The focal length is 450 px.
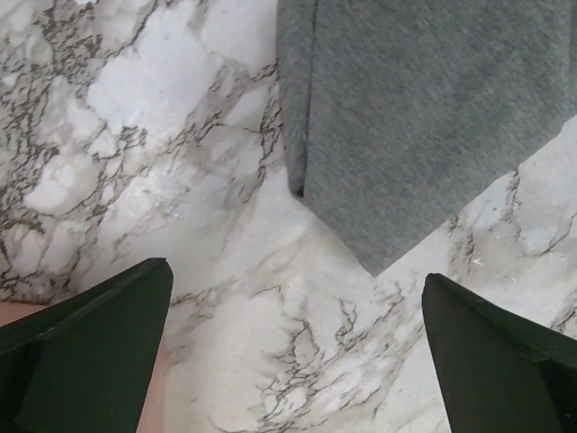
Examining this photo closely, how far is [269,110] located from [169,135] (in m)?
0.047

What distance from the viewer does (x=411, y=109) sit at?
8.22 inches

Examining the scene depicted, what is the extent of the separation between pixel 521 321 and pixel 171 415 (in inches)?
9.28

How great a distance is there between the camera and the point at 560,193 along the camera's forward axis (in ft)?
0.745

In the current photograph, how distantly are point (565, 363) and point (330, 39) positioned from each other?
6.43 inches

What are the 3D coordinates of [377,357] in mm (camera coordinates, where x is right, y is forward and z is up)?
(53, 262, -84)

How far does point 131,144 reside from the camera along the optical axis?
211 millimetres

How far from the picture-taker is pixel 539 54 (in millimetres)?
196

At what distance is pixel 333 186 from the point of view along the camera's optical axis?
0.219m

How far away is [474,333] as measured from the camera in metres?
0.104

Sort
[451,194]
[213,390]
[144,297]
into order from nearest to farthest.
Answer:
[144,297] < [451,194] < [213,390]

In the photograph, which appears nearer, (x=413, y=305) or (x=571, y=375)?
(x=571, y=375)

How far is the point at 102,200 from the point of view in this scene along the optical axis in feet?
0.724

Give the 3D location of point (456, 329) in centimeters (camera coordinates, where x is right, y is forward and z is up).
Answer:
(4.5, 11.6, -3.0)

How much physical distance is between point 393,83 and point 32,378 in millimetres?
180

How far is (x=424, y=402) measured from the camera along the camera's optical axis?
27.7 cm

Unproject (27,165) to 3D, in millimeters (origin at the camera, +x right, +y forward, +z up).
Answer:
(-122, 213, 24)

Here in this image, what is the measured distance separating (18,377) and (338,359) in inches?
8.18

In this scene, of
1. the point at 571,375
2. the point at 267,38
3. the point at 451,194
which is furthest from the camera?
the point at 451,194

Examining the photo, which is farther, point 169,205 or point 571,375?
point 169,205

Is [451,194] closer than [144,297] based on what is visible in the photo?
No

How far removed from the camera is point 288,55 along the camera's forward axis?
19.8cm

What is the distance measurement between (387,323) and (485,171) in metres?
0.101
